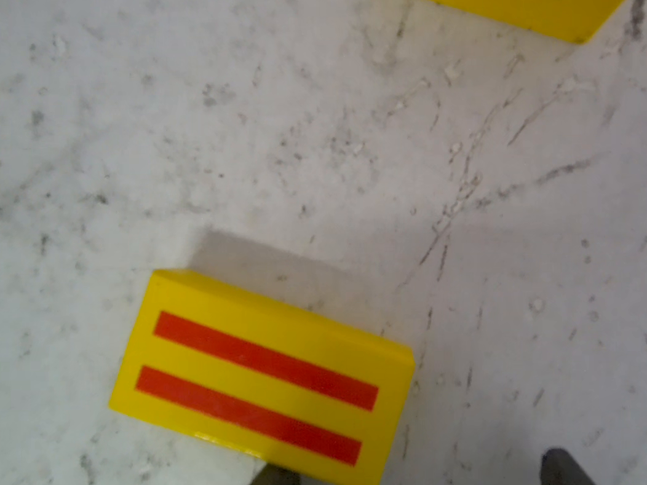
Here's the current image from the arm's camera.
Estimate the camera's range to the striped yellow block located at [261, 383]. Use a full sentence.
The striped yellow block located at [261, 383] lies at roughly 9.0 cm from the camera.

what is distance of the spot at pixel [159, 168] to the camera
Use a full sentence.
The spot at pixel [159, 168] lies at roughly 11.2 cm from the camera.

How long would a straight line from the spot at pixel [201, 44] to the striped yellow block located at [261, 383] be? Use a full sentence.
The 3D distance between the spot at pixel [201, 44] and the striped yellow block located at [261, 383] comes to 7.7 cm.

The spot at pixel [98, 79] closer than the spot at pixel [303, 447]? Return a boolean.
false

